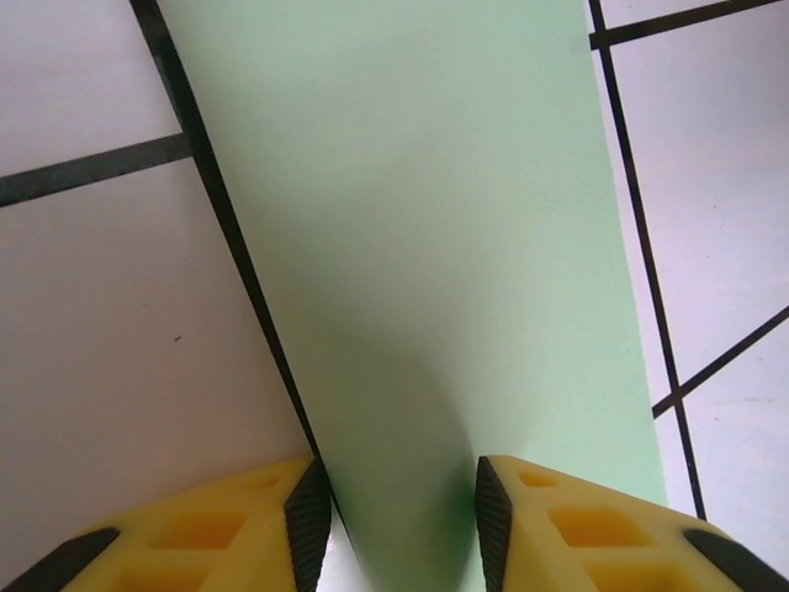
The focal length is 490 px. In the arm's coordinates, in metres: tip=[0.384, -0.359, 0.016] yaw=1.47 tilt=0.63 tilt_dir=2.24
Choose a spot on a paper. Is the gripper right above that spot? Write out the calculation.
Paper: pixel (419, 247)
Going straight down, the gripper lands at: (389, 469)
Gap right in the picture ≈ 0.006 m
Gap up in the picture ≈ 0.044 m
Picture right, in the arm's axes = (cos(yaw), sin(yaw)) = (cos(1.47), sin(1.47)) = (0.101, 0.995)
Picture up, in the arm's axes = (-sin(yaw), cos(yaw)) = (-0.995, 0.101)
Move = gap right * picture right + gap up * picture up = 0.006 * (0.101, 0.995) + 0.044 * (-0.995, 0.101) = (-0.043, 0.010) m
Goal = tip + move = (0.384, -0.359) + (-0.043, 0.010) = (0.341, -0.349) m
Length of the move = sqrt((-0.043)^2 + 0.010^2) = 0.044 m
Lined up (within 0.02 m)? 0.044 >= 0.02, so no
